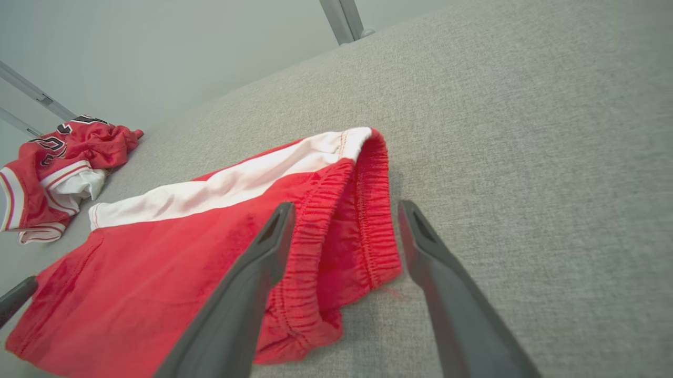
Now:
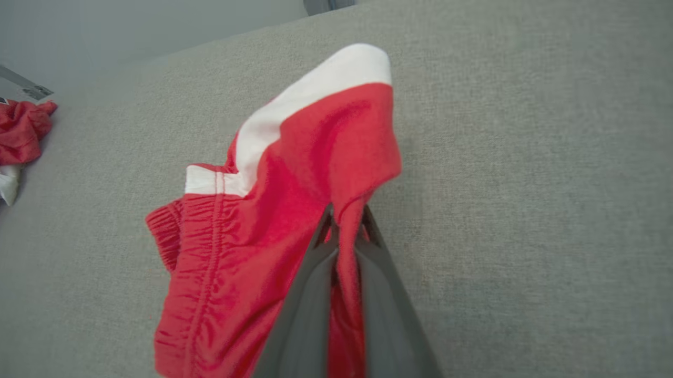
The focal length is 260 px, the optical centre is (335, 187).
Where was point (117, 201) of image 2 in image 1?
[193, 169]
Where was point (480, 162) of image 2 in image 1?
[511, 69]
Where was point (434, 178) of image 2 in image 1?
[472, 87]
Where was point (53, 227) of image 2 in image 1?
hidden
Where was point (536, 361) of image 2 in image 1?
[614, 190]
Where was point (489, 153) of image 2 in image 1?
[517, 62]
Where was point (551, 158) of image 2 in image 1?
[573, 54]
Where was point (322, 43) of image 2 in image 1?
[364, 44]
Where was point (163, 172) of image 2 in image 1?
[234, 142]
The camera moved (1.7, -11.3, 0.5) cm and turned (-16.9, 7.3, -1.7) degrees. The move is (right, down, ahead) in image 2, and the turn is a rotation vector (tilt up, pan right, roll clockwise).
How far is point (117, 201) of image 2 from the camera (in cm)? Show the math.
Same point in image 1: (193, 169)
Lens distortion: small
Corrected for the turn = (193, 169) rotated by (16.9, -7.3, 1.7) degrees = (135, 77)
Disparity in y = 77 - 201 = -124 px
Pixels from centre = 77 - 187 = -110 px
Depth = (focal length · move down - pixels from centre · move ahead) / disparity = (260 · (-11.3) - (-110) · 0.5) / (-124) = (-2938 - (-55)) / (-124) = -2883 / (-124) = 23.2 cm
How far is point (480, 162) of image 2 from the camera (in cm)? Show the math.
Same point in image 1: (511, 69)
Lens distortion: small
Corrected for the turn = (511, 69) rotated by (16.9, -7.3, 1.7) degrees = (499, -19)
Disparity in y = -19 - 162 = -181 px
Pixels from centre = -19 - 187 = -206 px
Depth = (focal length · move down - pixels from centre · move ahead) / disparity = (260 · (-11.3) - (-206) · 0.5) / (-181) = (-2938 - (-103)) / (-181) = -2835 / (-181) = 15.7 cm
